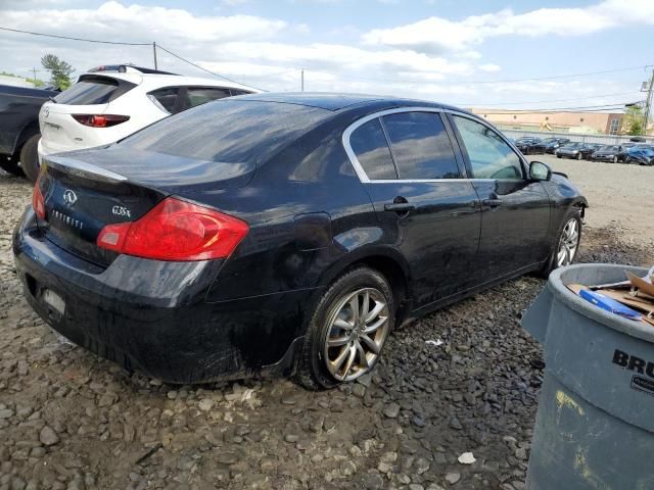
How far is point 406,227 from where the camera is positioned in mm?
2941

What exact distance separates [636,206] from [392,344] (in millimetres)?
10054

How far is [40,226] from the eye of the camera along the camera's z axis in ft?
8.84

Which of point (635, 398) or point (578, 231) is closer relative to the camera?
point (635, 398)

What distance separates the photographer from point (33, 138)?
7480 mm

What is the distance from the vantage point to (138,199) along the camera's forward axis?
2168 millimetres

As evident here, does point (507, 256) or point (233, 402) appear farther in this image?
point (507, 256)

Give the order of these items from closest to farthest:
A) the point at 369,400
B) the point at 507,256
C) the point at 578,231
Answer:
the point at 369,400 < the point at 507,256 < the point at 578,231

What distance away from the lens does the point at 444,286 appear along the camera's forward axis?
3.42 meters

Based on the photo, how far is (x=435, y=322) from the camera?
150 inches

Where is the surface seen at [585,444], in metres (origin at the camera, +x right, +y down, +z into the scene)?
(0.78, 0.61, 1.57)

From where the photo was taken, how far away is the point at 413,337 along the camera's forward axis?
11.6 ft

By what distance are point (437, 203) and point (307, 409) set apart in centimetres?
144

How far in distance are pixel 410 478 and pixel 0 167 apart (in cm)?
1019

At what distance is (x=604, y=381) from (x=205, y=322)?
145cm

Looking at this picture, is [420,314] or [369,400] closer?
[369,400]

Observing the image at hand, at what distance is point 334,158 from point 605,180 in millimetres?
18946

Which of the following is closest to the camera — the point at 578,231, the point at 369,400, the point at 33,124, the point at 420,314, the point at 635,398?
the point at 635,398

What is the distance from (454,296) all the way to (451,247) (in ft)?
1.40

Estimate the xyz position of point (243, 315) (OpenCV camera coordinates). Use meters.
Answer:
(-0.36, 0.31, 2.24)

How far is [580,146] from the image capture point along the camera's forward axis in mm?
37938

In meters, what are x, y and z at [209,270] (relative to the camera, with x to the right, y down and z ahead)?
(-0.47, 0.10, 2.10)

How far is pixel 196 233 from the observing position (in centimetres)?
209
